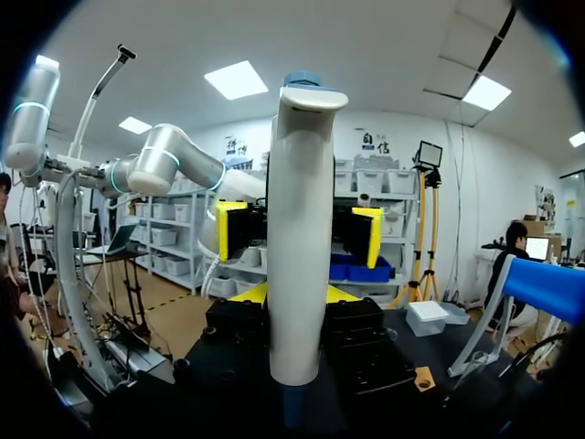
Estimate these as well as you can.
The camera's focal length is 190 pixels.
Checking the spot at pixel [343, 288] against the spot at pixel [356, 119], the one with less depth is the spot at pixel [343, 288].
Along the camera's viewing axis, the spot at pixel [216, 282] is 2.0m out.
The depth of the spot at pixel [369, 179] is 1.8m.
The spot at pixel [386, 259] appears at a camera distance of 2.1m.
